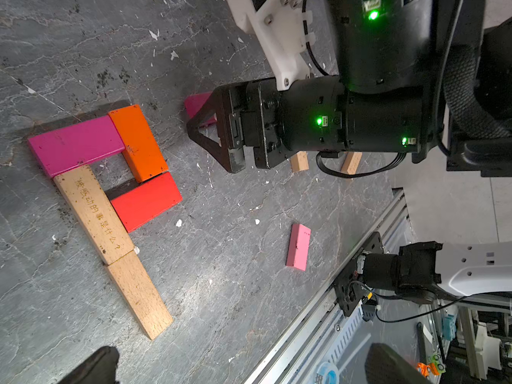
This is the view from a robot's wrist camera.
How far is the orange block at (143, 155) displaced sideways from the gripper fingers? Give it in mm. Use a full sentence. Answer: Taken left-right from the claw, the orange block at (143, 155) is located 91mm left.
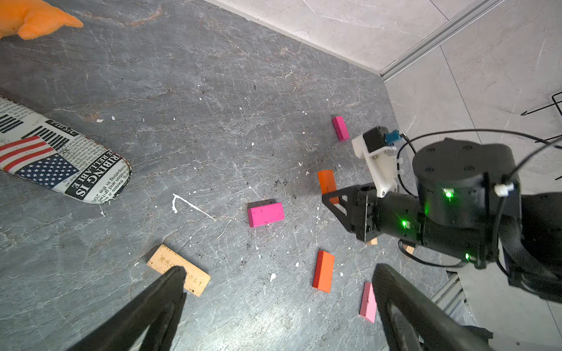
How far is the magenta block at (264, 215) displaced sideways from the gripper fingers? Give it in mm. Use a full sentence. Answer: Taken left-right from the claw, the magenta block at (264, 215) is located 25mm left.
